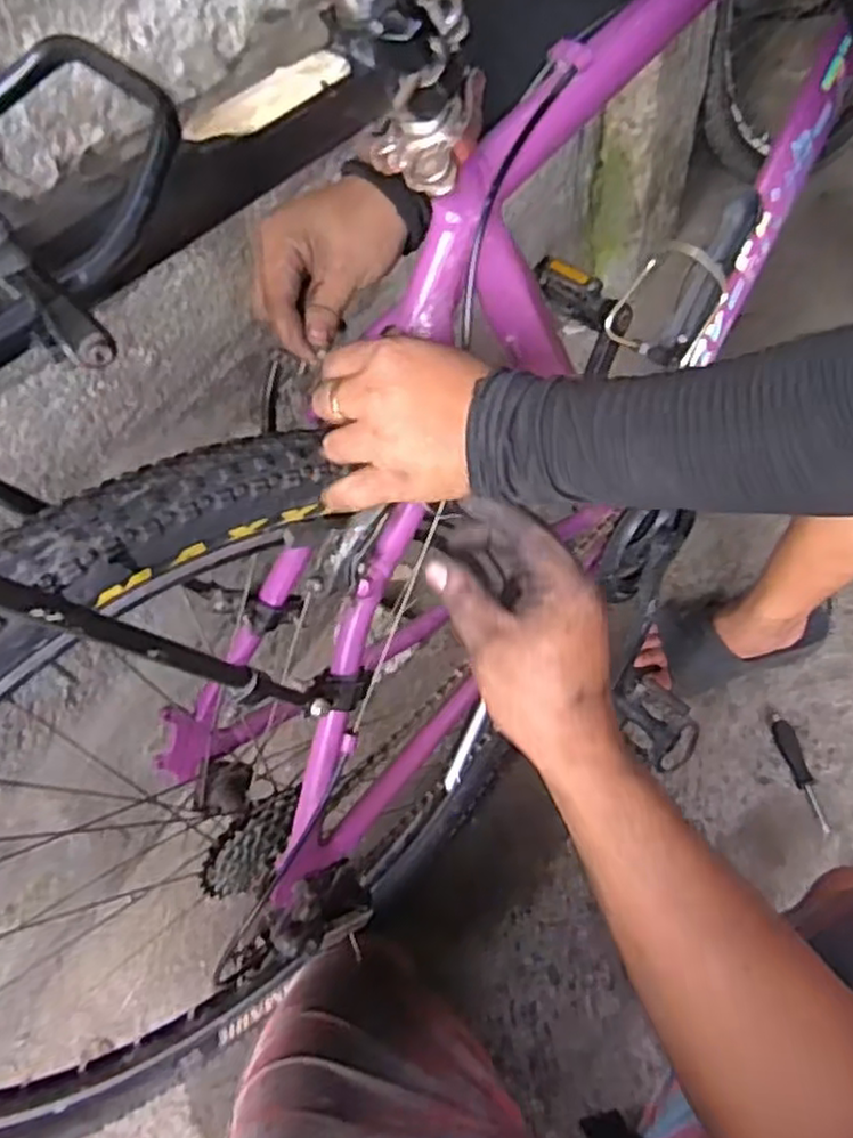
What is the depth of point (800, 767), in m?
0.965
